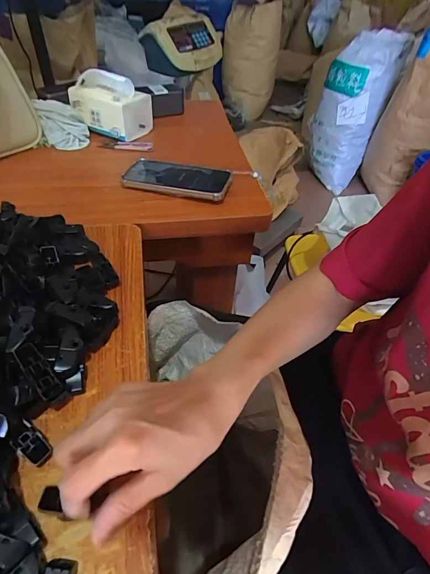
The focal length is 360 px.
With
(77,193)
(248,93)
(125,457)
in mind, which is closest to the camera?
(125,457)

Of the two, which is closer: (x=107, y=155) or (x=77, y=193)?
(x=77, y=193)

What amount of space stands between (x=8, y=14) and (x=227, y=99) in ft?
3.840

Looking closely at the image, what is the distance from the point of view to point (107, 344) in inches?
14.13

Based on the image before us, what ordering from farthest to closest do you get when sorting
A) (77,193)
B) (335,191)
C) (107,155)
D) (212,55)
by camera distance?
(335,191) > (212,55) > (107,155) > (77,193)

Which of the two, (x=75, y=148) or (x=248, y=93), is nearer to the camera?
(x=75, y=148)

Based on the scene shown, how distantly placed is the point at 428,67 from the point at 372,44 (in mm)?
211

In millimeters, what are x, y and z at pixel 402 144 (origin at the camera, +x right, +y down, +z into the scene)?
(725, -552, 1377)

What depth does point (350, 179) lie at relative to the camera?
5.370 ft

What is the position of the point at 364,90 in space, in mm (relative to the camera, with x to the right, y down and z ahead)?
(572, -751, 1363)

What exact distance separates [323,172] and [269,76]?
0.846m

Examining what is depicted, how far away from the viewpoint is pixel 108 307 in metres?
0.373

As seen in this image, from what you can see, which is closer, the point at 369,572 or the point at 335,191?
the point at 369,572

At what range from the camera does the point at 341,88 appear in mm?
1422

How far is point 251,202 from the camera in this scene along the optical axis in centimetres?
56.4

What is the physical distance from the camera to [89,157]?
0.634 m

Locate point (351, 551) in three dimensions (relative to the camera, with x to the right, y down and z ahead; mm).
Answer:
(135, 262, 353)

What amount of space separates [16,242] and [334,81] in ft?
4.766

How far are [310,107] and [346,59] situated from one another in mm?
707

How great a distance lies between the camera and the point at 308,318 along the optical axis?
338 millimetres

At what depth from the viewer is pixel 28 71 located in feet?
4.149

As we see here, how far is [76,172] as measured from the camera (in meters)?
0.579

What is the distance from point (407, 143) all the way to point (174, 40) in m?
0.935
